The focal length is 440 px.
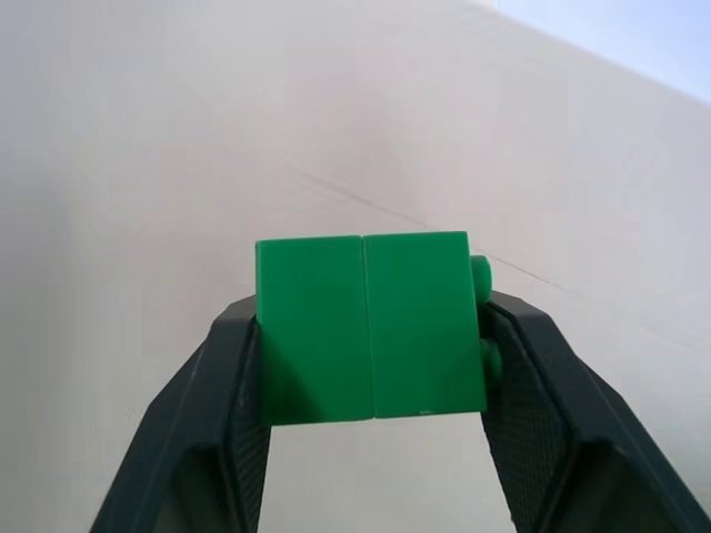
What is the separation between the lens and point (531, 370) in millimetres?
65

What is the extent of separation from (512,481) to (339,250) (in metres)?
0.050

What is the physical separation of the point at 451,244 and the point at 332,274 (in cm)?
2.2

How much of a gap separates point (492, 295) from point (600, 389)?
0.027m

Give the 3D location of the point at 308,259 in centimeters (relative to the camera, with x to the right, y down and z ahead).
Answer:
(-0.7, -0.1, 8.0)

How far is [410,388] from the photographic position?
7.6 cm

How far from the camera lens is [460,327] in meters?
0.078

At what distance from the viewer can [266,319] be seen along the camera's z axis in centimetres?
7.7

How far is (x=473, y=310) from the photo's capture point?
78 mm

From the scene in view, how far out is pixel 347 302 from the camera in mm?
79

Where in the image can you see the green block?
(376, 329)

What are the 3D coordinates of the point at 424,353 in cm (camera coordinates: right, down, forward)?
(1.3, 1.6, 7.7)

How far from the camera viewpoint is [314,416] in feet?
0.243

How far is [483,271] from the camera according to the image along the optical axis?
0.083 meters
